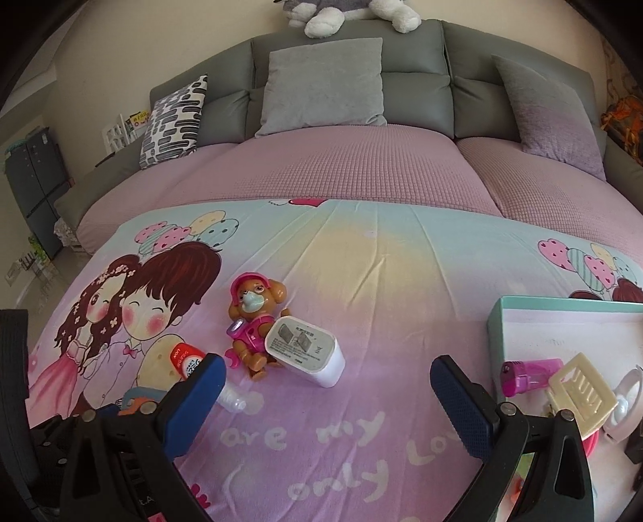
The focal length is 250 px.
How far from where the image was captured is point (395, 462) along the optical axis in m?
0.115

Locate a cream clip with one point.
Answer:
(583, 393)

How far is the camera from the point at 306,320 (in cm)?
19.2

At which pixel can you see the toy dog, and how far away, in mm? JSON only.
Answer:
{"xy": [251, 321], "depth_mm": 173}

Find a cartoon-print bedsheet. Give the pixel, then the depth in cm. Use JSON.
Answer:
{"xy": [362, 281], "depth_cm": 21.1}

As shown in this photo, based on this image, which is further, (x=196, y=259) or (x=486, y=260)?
(x=196, y=259)

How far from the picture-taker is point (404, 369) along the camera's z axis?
6.10 inches

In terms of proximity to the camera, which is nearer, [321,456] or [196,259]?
[321,456]

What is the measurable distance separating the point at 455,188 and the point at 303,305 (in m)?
0.311

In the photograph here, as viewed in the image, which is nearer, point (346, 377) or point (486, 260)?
point (346, 377)

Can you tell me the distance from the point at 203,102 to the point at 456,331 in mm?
1225

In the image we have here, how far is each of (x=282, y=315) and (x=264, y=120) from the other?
0.738m

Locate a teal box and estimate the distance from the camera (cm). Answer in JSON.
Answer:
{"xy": [498, 321], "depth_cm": 13.5}

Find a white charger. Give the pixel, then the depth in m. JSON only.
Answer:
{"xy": [310, 349], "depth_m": 0.136}

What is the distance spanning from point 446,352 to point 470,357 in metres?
0.019

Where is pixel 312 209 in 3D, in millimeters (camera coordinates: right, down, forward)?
(-18, -93, 302)

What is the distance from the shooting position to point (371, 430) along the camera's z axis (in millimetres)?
132

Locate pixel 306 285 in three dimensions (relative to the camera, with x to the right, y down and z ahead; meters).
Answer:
(-0.017, 0.002, 0.216)

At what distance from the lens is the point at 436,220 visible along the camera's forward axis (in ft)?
0.844

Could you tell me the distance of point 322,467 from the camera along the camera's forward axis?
12.0 centimetres

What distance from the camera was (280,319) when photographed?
5.89 inches

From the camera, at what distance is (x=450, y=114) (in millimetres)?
613
